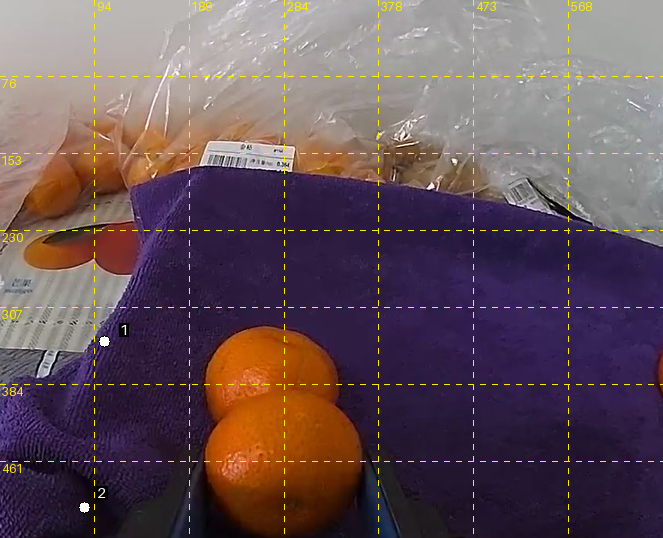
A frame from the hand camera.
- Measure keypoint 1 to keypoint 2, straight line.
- ~2.3 inches.
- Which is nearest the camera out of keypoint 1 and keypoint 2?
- Keypoint 2.
